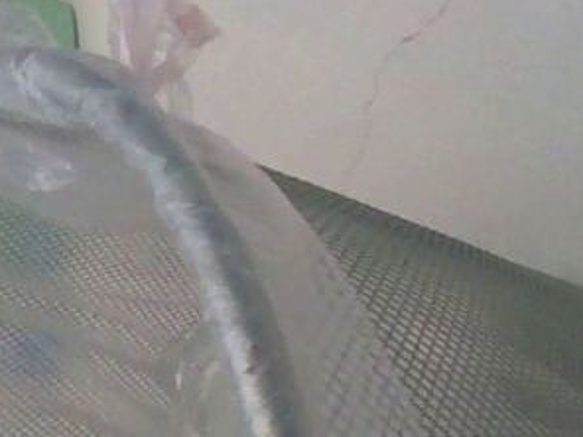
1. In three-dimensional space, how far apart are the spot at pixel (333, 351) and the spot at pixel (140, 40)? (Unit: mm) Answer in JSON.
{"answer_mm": 117}
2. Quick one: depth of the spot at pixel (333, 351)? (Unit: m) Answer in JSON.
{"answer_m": 0.117}
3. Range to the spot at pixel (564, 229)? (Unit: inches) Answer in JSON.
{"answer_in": 14.6}
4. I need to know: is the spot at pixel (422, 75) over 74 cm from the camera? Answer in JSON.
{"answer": false}
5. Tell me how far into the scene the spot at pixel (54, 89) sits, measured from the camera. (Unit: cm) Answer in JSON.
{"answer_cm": 15.0}
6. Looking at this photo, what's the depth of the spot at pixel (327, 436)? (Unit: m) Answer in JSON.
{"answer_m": 0.106}
